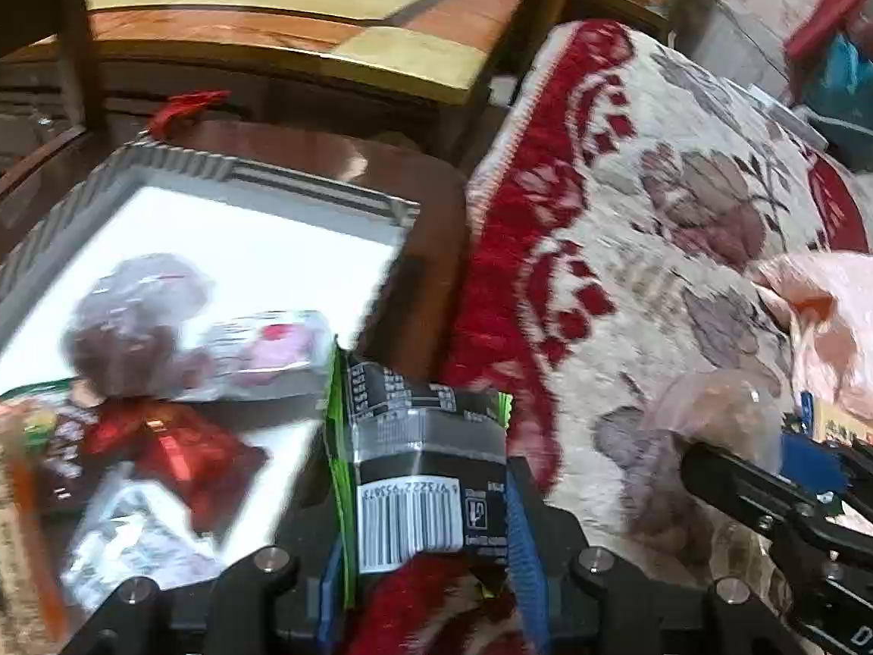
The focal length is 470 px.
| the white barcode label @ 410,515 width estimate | 2.2 centimeters |
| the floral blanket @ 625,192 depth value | 42.0 centimeters |
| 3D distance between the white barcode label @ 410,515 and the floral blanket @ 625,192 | 43.0 centimeters |
